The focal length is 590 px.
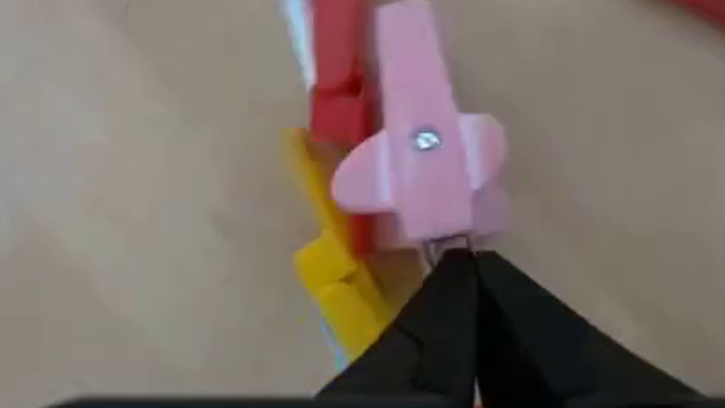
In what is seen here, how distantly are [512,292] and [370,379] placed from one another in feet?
0.10

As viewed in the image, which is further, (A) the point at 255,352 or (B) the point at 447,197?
(A) the point at 255,352

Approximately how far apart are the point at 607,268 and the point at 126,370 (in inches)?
4.61

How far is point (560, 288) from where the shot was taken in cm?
13.0

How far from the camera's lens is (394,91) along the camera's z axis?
0.11m

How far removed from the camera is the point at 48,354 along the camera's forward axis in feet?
0.51

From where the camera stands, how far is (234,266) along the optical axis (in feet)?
0.47

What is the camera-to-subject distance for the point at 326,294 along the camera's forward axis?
0.13 m

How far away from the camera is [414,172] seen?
10.9 cm

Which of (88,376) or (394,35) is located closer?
(394,35)

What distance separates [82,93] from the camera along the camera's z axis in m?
0.15

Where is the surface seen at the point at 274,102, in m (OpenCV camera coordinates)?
(-0.020, -0.023, 0.139)

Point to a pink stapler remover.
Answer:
(423, 124)

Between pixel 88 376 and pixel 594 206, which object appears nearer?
pixel 594 206

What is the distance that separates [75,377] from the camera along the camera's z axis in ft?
0.51

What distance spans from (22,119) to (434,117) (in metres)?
0.10

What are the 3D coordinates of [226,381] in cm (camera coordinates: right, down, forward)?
(-3.2, 4.2, 14.7)
